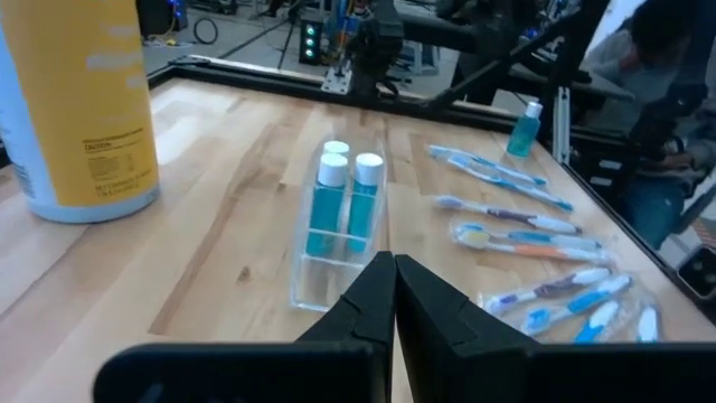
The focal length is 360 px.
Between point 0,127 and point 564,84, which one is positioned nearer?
point 0,127

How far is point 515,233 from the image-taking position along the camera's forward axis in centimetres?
42.8

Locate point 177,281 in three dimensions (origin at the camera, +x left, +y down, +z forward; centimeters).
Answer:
(14.9, 6.2, 29.2)

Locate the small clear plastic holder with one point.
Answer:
[337,236]

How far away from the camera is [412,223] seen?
41.6 cm

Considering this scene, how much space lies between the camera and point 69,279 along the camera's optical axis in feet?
0.905

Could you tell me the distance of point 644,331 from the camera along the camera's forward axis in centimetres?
32.1

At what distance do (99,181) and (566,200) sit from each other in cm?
57.2

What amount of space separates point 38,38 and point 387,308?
31.4 cm

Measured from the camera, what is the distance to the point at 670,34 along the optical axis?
1.025 meters

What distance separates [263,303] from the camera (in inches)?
11.36

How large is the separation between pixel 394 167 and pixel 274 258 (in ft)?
0.841

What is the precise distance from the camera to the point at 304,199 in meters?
0.418

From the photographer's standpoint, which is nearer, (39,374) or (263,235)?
(39,374)

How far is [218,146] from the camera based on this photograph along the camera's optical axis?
49.4 cm

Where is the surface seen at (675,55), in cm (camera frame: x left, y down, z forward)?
(-90.2, -43.1, 103.1)

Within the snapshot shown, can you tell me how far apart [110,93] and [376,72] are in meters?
0.491

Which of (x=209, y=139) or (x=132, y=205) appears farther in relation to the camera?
(x=209, y=139)
